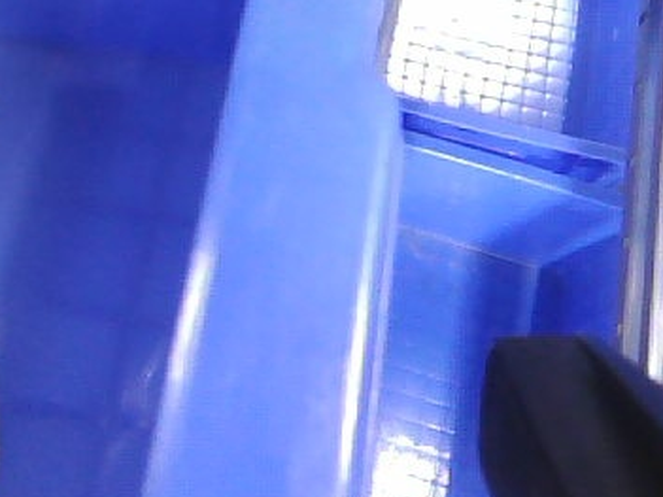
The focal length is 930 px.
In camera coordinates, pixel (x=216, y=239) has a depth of 127mm.
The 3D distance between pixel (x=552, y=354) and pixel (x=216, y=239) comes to 44mm.
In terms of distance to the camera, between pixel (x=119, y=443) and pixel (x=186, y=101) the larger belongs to pixel (x=186, y=101).
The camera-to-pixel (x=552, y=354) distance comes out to 112mm.
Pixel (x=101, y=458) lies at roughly 273mm from the camera.
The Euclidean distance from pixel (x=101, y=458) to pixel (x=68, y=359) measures 30mm.
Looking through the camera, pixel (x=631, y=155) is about 451mm away.
